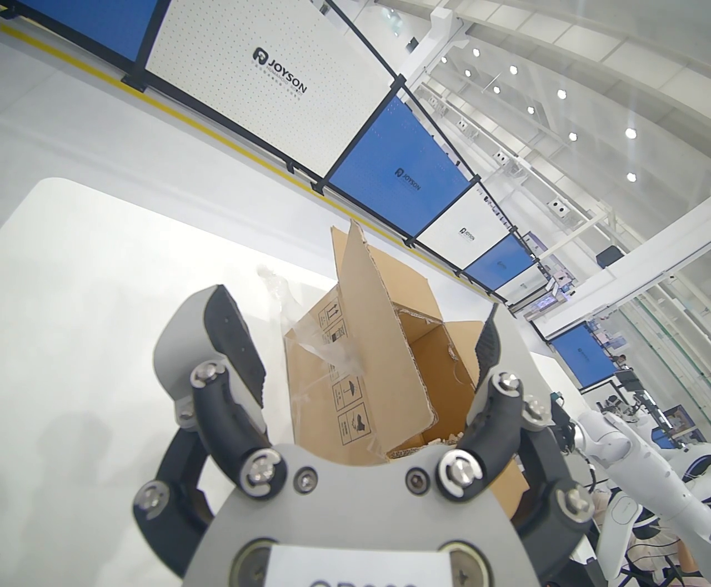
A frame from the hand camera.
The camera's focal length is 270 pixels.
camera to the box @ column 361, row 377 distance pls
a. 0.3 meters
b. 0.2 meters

a

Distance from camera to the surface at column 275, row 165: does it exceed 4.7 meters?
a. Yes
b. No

b

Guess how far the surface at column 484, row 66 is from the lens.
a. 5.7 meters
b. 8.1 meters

a

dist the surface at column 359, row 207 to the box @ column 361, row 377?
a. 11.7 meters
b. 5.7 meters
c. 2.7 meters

c

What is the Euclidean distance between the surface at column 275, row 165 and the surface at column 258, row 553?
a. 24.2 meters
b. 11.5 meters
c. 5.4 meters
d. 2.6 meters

d

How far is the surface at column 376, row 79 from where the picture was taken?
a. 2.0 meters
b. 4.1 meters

a

